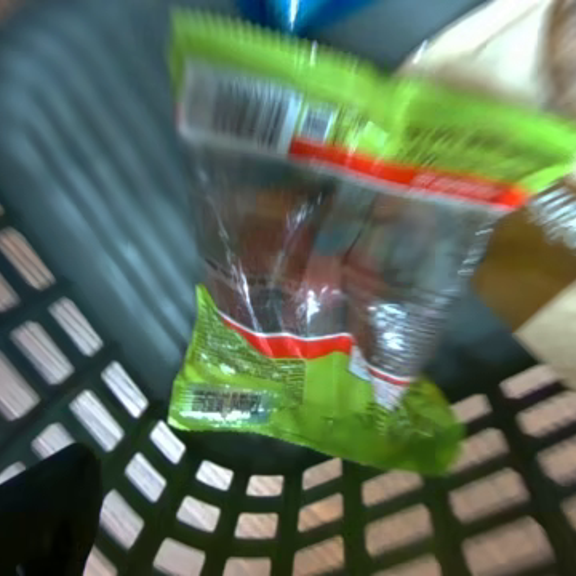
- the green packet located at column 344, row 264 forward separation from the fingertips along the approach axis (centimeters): 9.9
